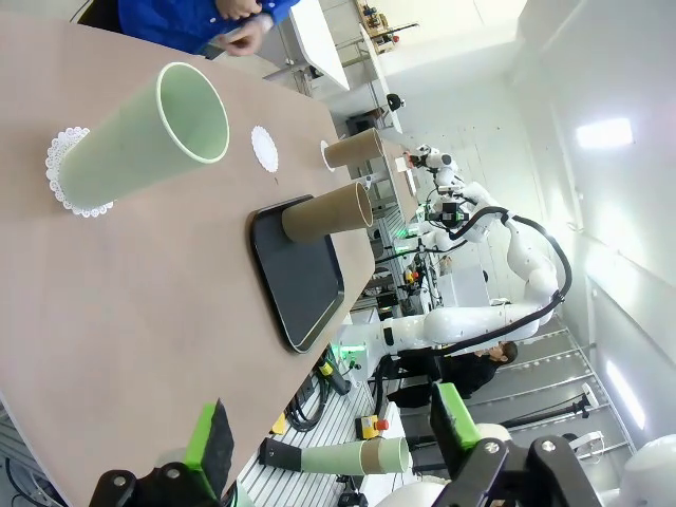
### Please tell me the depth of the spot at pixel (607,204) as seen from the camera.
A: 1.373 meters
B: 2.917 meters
B

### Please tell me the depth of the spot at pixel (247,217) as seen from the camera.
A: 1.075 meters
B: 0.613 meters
B

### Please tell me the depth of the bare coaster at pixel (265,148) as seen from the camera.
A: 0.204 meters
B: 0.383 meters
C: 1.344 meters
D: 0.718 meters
D

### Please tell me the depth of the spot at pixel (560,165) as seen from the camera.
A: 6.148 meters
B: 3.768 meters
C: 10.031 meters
B

